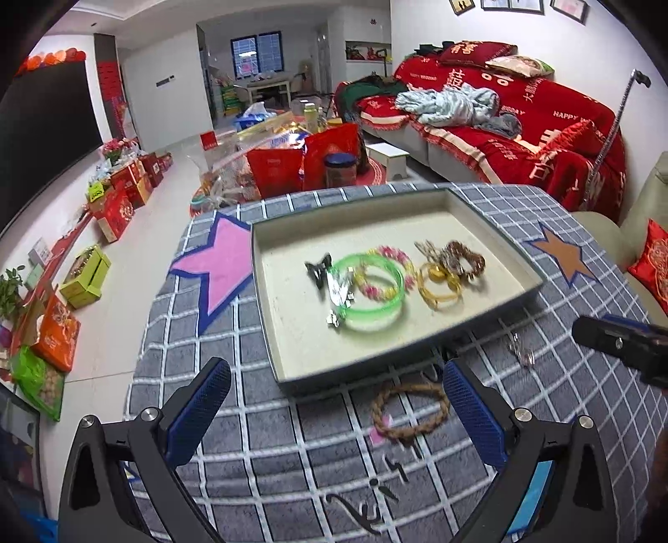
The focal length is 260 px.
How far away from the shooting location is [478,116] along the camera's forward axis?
1113 millimetres

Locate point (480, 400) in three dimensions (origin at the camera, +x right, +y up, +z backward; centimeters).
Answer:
(5.1, -4.1, -7.5)

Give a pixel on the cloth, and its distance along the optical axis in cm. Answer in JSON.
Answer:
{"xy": [292, 460], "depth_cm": 15.6}

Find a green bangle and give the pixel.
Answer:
(372, 311)

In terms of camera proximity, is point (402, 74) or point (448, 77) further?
point (402, 74)

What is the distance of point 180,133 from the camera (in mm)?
3206

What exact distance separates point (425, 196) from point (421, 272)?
0.473 feet

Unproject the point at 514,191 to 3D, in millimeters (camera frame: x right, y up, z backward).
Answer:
(374, 199, -421)

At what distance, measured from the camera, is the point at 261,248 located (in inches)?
12.27

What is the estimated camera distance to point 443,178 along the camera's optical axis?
1575 mm

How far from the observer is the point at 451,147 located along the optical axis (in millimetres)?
1142

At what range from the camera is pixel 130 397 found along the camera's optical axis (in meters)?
0.178

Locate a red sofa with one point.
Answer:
(543, 125)

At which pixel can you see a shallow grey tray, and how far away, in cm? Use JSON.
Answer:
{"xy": [267, 326], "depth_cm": 21.0}

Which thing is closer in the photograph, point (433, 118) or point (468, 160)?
point (468, 160)

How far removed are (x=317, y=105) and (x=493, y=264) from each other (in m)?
1.037

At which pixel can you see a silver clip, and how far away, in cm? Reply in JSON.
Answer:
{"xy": [521, 349], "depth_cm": 19.9}

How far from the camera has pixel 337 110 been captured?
2.288 m

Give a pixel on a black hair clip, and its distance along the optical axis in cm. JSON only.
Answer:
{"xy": [320, 270], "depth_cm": 26.7}

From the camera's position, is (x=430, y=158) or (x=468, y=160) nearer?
(x=468, y=160)

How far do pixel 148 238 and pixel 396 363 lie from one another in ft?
6.027

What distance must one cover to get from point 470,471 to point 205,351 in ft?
0.834

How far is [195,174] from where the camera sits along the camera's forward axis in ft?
6.933
